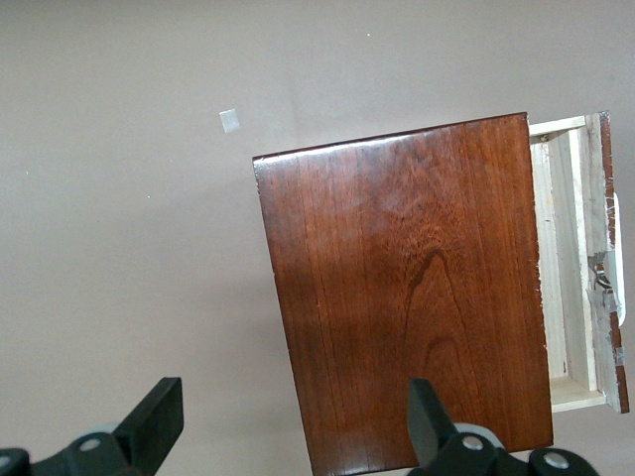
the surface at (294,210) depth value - 36.3 cm.
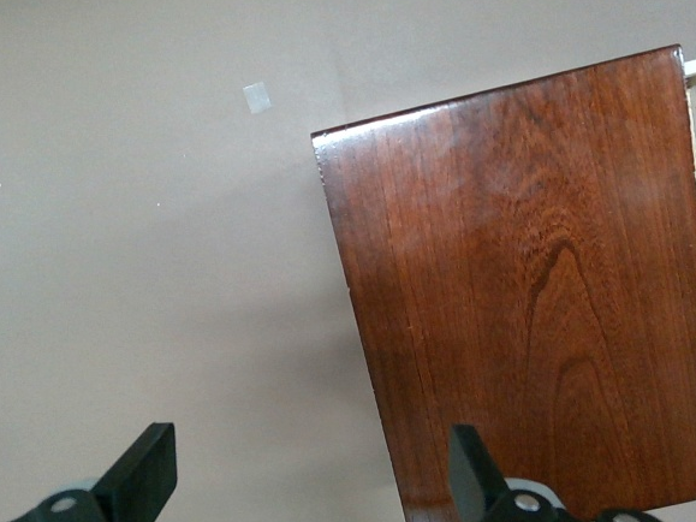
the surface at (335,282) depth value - 54.9 cm.
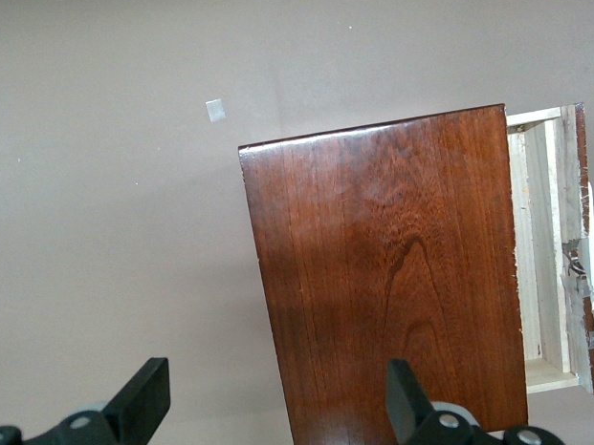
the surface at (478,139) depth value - 34.8 cm.
